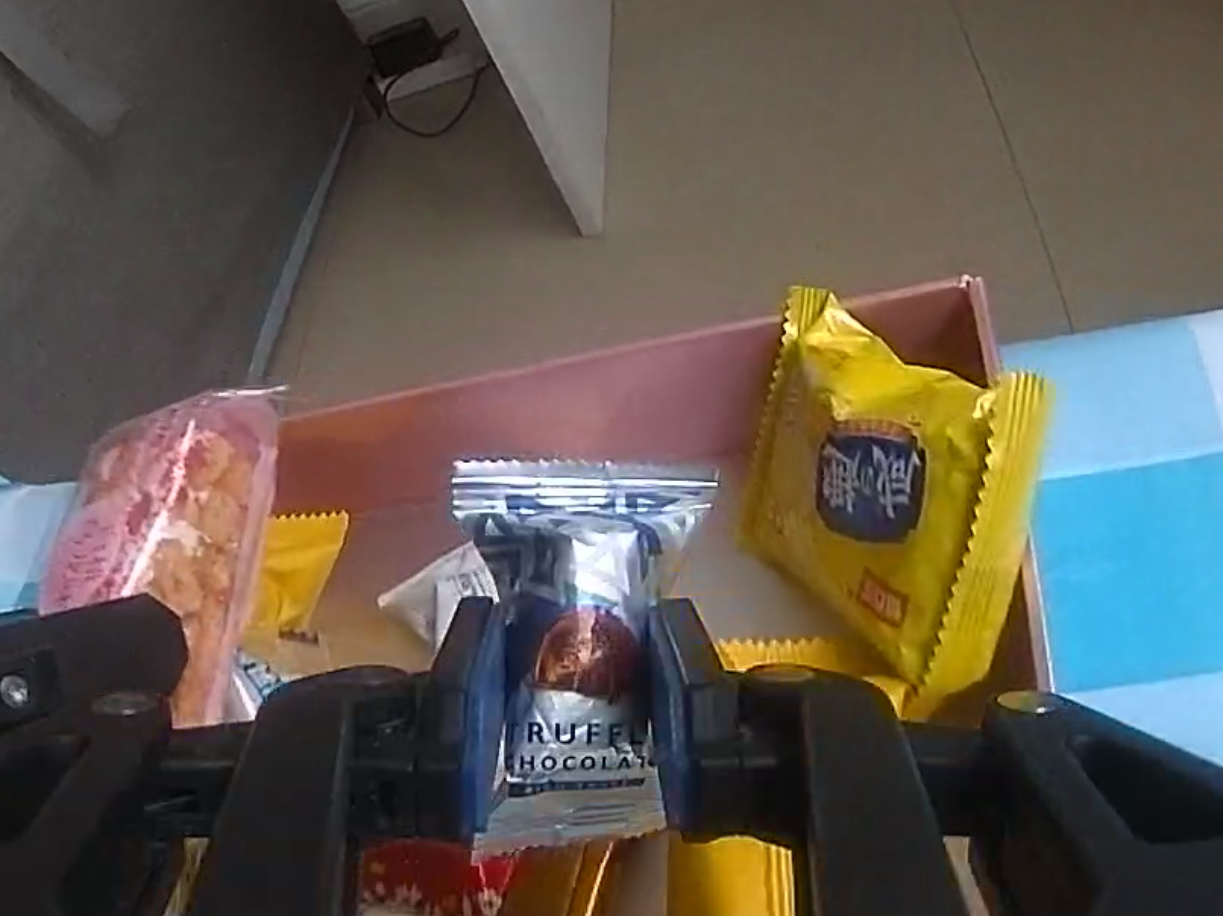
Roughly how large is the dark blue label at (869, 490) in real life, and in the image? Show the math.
Physical size: about 2.3 cm
Edge pixels: (864, 541), (876, 423)
Apparent size = sqrt((876 - 864)^2 + (541 - 423)^2) = 119 px
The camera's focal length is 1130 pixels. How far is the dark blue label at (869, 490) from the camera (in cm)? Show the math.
Distance from the camera = focal length * physical size / apparent size = 1130 * 2.3 / 119 = 21.8 cm
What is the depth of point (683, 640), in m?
0.121
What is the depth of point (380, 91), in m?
1.146
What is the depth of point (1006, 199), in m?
0.763
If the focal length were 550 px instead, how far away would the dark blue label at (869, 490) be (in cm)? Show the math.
Distance from the camera = focal length * physical size / apparent size = 550 * 2.3 / 119 = 10.6 cm
